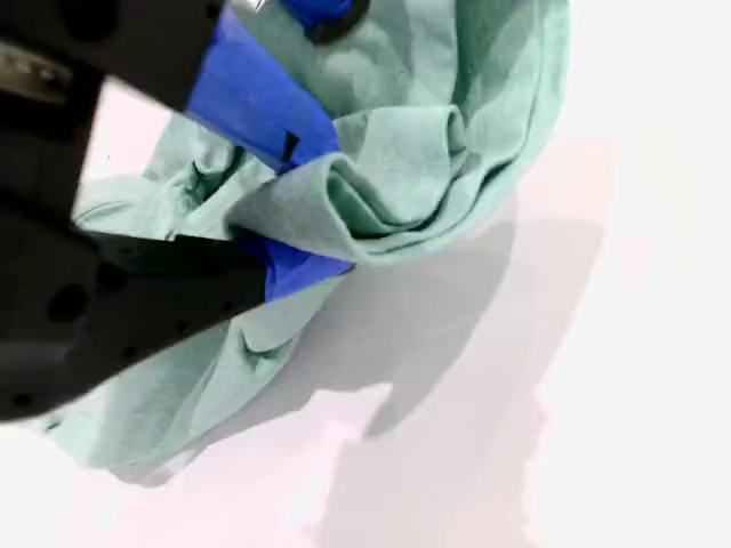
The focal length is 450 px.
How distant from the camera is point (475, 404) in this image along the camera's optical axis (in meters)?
0.115

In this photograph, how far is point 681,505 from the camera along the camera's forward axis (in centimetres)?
8.7

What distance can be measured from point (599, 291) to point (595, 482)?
43mm

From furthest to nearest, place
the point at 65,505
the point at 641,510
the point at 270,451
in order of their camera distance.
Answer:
the point at 65,505 → the point at 270,451 → the point at 641,510

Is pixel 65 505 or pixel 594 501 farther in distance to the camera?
pixel 65 505

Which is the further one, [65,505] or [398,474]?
[65,505]

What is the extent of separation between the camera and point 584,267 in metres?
0.110

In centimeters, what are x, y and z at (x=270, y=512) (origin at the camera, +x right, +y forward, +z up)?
(-3.1, 14.1, -7.3)

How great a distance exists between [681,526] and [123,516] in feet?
0.625

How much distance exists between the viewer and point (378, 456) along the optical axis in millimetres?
125

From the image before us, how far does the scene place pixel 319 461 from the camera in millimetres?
136

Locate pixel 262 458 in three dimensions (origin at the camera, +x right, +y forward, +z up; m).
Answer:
(-0.035, 0.148, -0.059)

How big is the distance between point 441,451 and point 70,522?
0.185m

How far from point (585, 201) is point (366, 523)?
0.339 ft

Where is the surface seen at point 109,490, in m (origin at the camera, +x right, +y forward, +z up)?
(-0.111, 0.190, -0.090)

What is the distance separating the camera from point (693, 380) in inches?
3.61

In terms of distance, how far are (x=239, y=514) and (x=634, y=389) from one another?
4.87 inches

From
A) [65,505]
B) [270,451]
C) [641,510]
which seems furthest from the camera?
[65,505]

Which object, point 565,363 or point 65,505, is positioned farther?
point 65,505

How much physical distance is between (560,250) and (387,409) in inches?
2.50

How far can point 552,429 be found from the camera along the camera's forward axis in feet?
0.339

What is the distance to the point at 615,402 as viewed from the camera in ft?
0.322

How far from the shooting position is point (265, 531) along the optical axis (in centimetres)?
14.0
